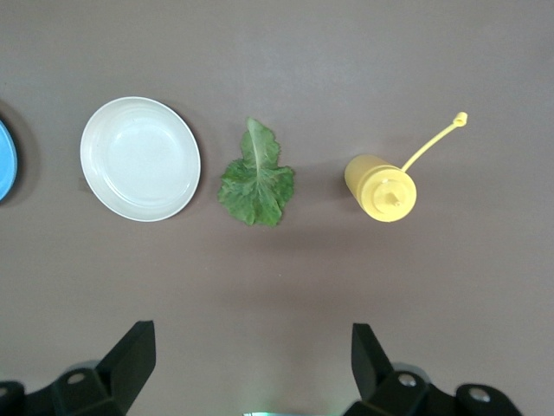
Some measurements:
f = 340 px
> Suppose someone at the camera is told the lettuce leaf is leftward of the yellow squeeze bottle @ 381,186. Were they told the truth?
yes
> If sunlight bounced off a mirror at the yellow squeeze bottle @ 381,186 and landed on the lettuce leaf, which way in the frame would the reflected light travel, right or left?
left
